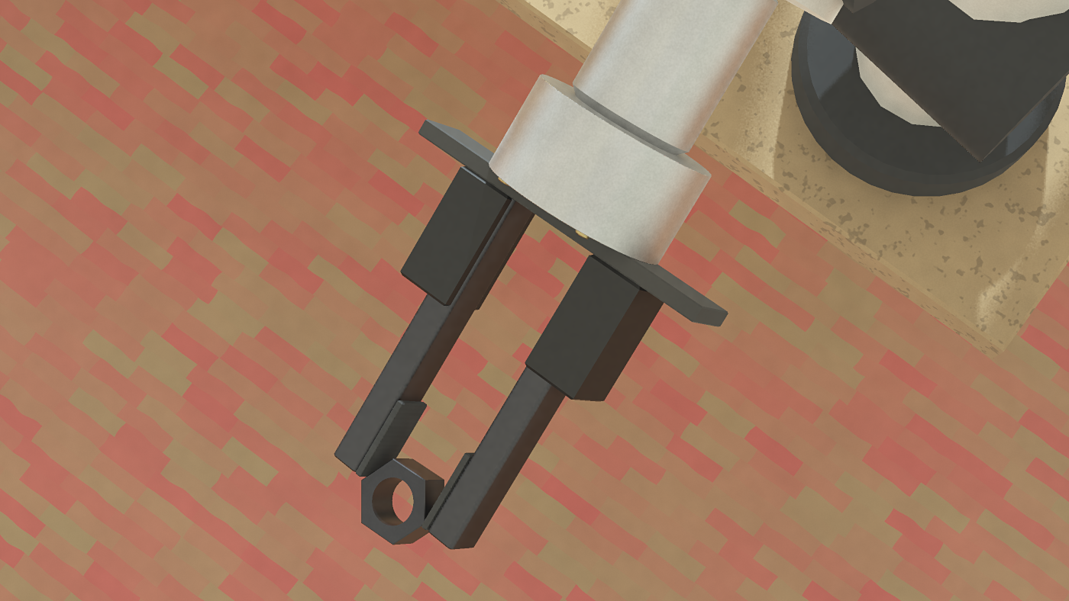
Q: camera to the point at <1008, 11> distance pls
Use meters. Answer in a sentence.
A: The distance between the camera and the point at <1008, 11> comes out to 0.82 m.
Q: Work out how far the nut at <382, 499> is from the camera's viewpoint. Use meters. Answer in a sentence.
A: Along the camera's viewing axis, the nut at <382, 499> is 0.65 m out.
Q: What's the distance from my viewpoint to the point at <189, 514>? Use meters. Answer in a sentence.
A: The point at <189, 514> has a depth from the camera of 1.72 m.
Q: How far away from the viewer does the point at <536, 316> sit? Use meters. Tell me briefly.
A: The camera depth at the point at <536, 316> is 1.76 m.
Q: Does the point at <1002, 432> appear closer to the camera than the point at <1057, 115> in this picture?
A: No.
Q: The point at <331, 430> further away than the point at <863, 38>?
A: Yes.
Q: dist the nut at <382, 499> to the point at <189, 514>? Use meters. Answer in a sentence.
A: The distance from the nut at <382, 499> to the point at <189, 514> is 1.11 m.
